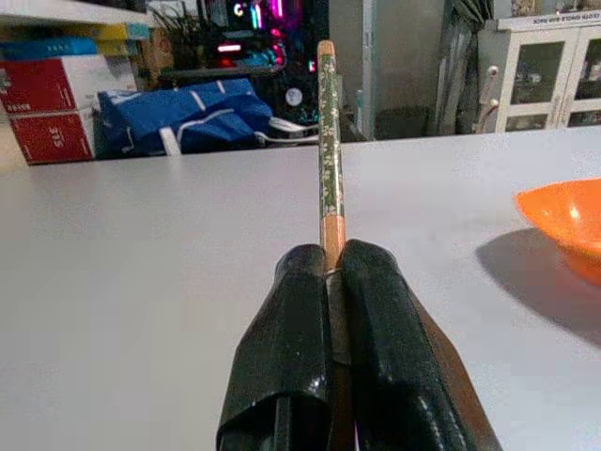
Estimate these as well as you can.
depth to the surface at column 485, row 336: 11.1 in
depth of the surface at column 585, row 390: 9.3 in
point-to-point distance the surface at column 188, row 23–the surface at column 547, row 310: 50.5 in
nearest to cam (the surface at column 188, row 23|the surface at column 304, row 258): the surface at column 304, row 258
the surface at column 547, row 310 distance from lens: 11.9 in
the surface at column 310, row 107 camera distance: 41.6 in
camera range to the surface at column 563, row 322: 11.4 in
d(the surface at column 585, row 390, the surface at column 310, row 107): 37.0 in
